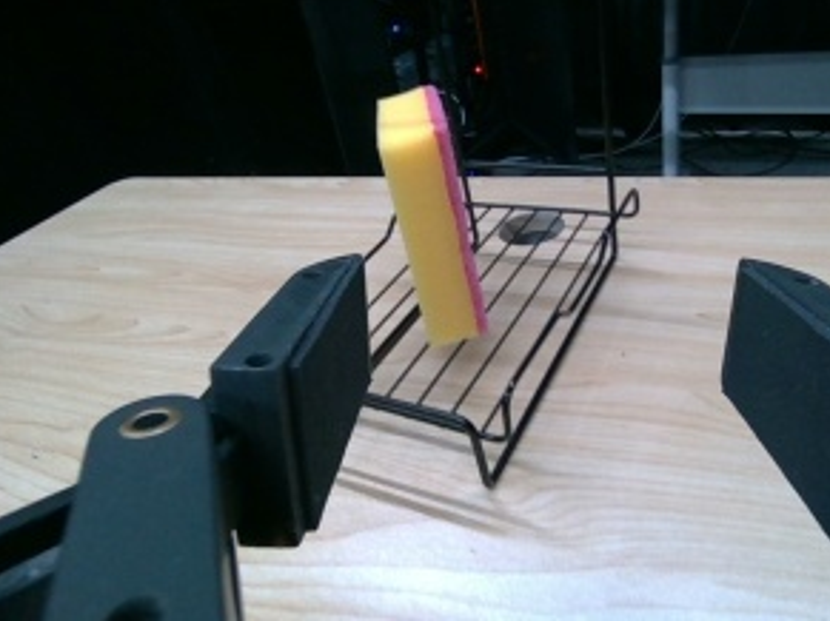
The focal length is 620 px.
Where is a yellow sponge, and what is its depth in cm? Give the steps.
Pixel: (429, 217)
Edge pixels: (400, 223), (467, 208)
Span in the image = √((467 - 400)² + (223 - 208)²) = 69 px
Physical span ≈ 3.0 cm
Depth = focal length · physical span / span in the image = 620 · 3.0 / 69 = 27.0 cm
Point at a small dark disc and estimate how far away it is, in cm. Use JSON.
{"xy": [531, 229], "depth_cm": 46.0}
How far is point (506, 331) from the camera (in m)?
0.37
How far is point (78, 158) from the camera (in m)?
1.28
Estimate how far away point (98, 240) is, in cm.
58.9
